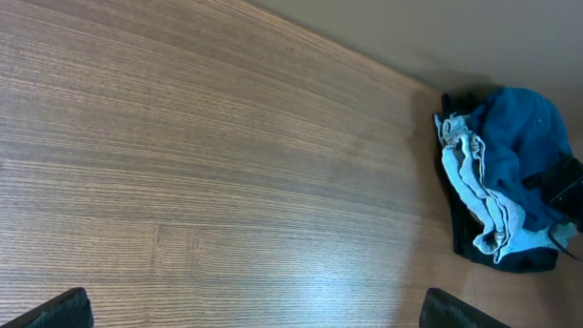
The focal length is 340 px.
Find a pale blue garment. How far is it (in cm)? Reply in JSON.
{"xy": [504, 238], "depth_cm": 47.0}
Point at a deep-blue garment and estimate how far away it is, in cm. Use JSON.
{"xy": [516, 121], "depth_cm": 47.4}
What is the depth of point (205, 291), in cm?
30.6
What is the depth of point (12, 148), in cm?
25.8
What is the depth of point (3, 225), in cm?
24.5
